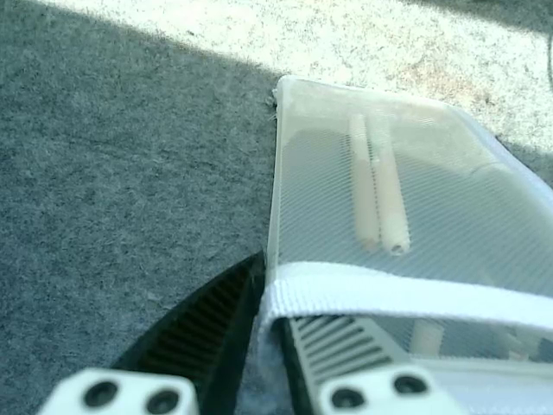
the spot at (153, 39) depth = 27.8 centimetres.
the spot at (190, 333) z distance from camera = 9.5 centimetres.
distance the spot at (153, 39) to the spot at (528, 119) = 27.5 centimetres.
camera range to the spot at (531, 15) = 28.1 centimetres.
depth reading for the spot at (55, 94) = 27.8 centimetres.
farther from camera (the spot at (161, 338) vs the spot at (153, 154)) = The spot at (153, 154).
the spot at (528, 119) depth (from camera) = 28.3 centimetres.
